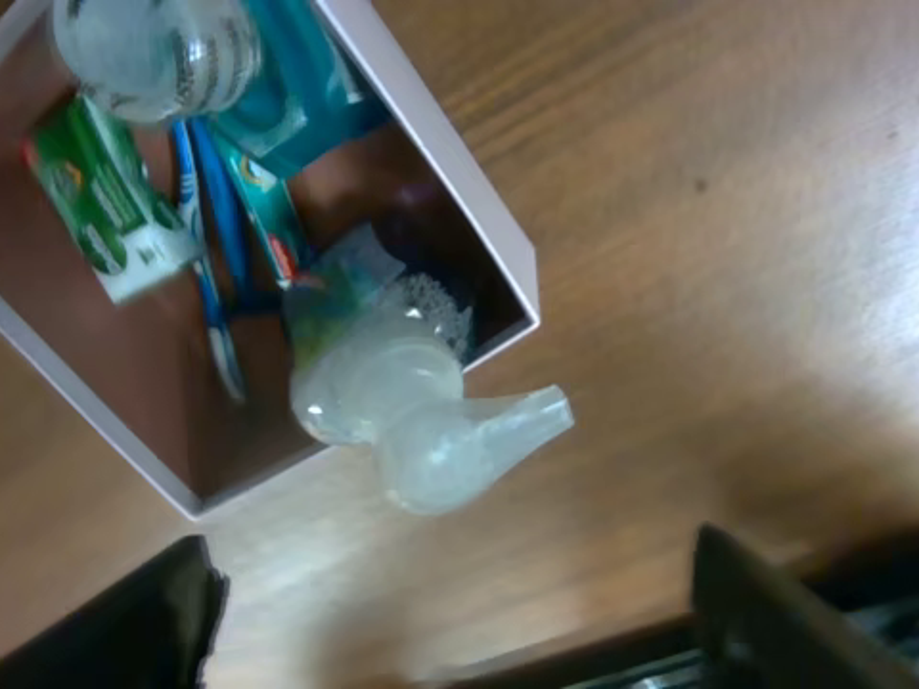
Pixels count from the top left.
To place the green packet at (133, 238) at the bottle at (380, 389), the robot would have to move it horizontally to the right in the image.
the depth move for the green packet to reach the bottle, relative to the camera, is closer
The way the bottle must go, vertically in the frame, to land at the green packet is up.
